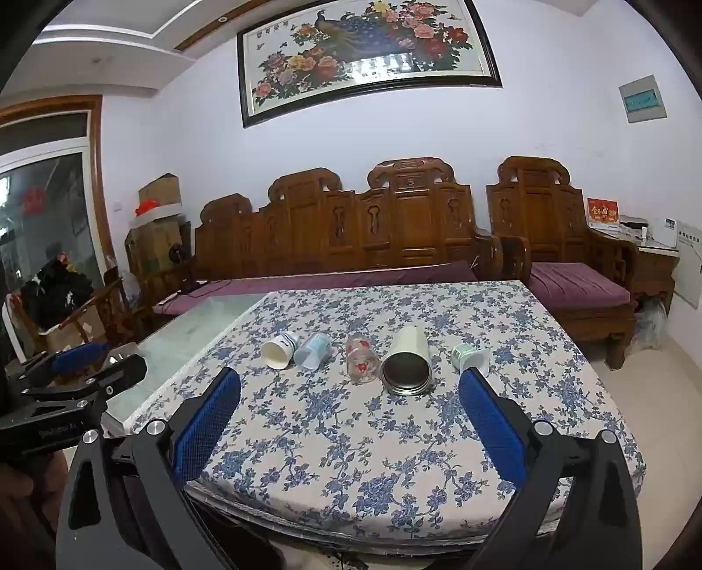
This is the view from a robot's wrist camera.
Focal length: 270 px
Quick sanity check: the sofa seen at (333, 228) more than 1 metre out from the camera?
Yes.
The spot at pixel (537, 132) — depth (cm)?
Around 115.7 centimetres.
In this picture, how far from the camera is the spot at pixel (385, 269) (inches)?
Around 61.2 inches.
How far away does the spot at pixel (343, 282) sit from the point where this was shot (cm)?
Around 146.0 centimetres.
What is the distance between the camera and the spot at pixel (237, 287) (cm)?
Around 167.2 centimetres.
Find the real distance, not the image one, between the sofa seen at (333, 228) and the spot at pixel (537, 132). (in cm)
Around 150.8 centimetres.
